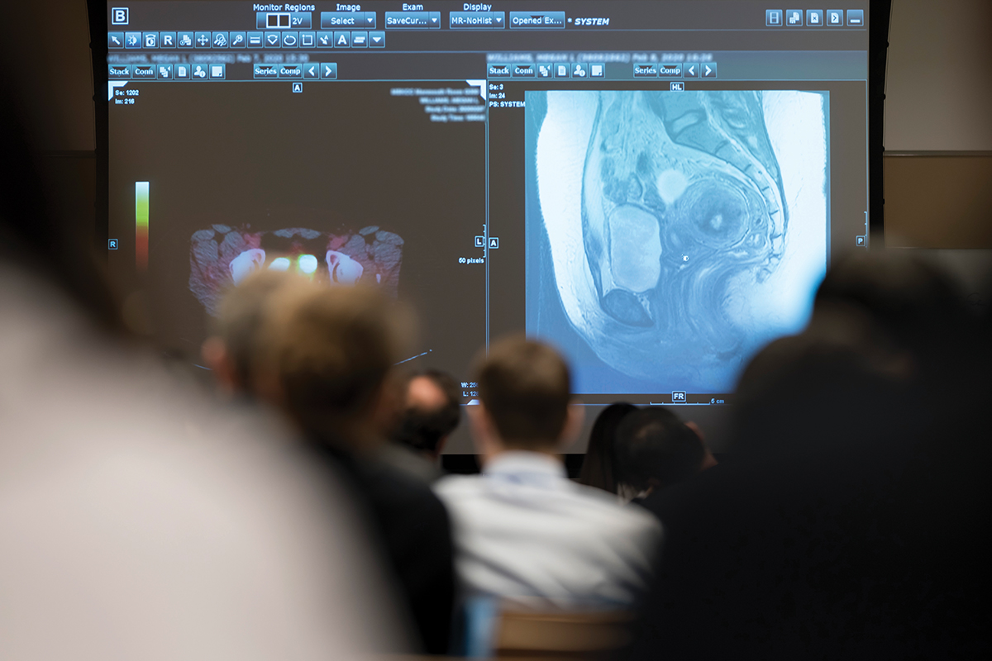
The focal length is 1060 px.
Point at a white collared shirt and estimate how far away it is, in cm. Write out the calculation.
Location: (546, 536)
Endpoints: (437, 495), (650, 568)
Size in pixels = sqrt((650 - 437)^2 + (568 - 495)^2) = 225 px
Real size: about 41.0 cm
Depth = focal length * real size / size in pixels = 1060 * 41.0 / 225 = 193.2 cm
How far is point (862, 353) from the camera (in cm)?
174.2
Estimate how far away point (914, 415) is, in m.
1.699
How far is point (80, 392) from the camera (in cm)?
105.1
